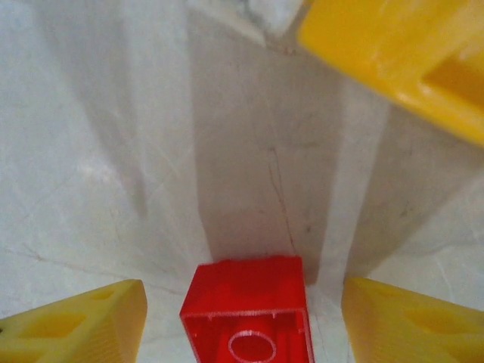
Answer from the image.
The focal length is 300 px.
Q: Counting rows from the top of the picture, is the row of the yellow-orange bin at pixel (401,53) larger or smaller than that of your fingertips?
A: smaller
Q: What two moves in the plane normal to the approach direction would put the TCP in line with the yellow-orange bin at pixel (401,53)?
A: 3.3 cm right, 6.9 cm up
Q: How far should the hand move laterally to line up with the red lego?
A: 0.1 cm right
